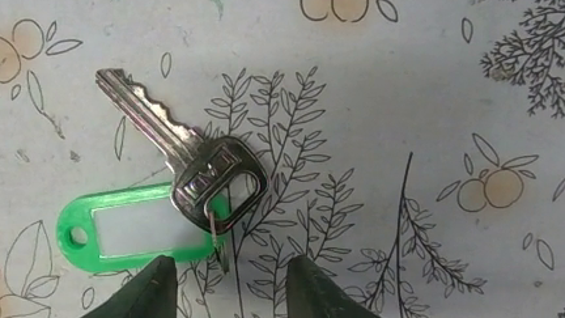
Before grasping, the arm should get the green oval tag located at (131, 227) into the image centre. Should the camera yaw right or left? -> Left.
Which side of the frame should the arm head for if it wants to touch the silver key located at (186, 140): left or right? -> Left.
